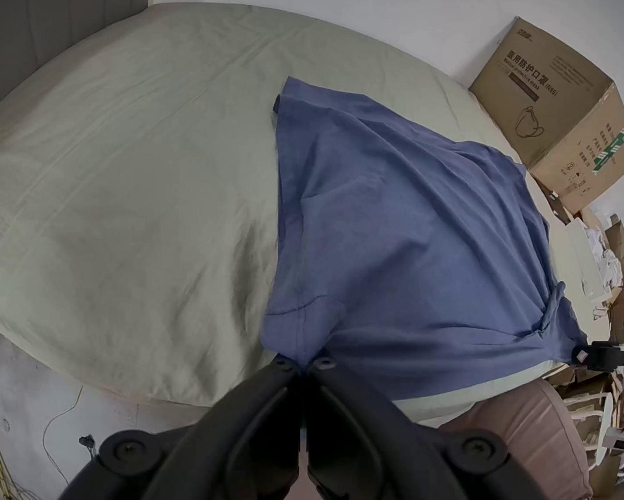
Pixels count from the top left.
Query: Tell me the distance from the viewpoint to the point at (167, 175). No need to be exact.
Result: 22 cm.
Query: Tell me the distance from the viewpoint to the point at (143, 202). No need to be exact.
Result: 20 cm.
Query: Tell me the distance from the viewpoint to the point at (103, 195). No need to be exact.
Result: 19 cm.
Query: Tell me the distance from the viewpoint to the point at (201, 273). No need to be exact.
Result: 19 cm.
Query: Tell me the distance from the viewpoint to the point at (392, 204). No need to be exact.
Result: 25 cm.
